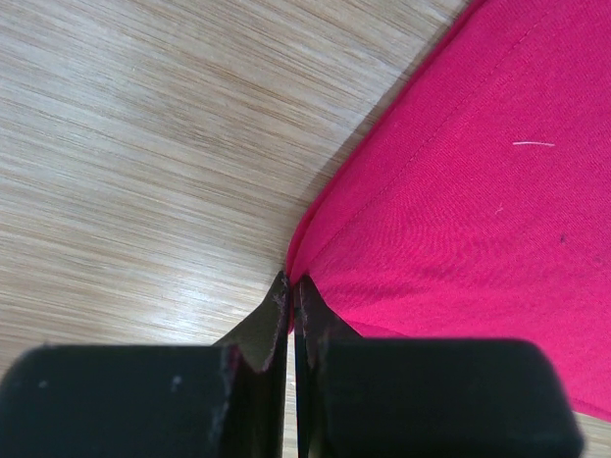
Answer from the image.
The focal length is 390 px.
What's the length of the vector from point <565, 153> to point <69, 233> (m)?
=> 0.169 metres
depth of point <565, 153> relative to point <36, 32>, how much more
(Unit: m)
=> 0.033 metres
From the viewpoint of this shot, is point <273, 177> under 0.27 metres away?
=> yes
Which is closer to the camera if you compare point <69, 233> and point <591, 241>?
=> point <69, 233>
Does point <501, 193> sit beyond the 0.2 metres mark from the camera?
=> no
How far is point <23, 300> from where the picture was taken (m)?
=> 0.146 metres
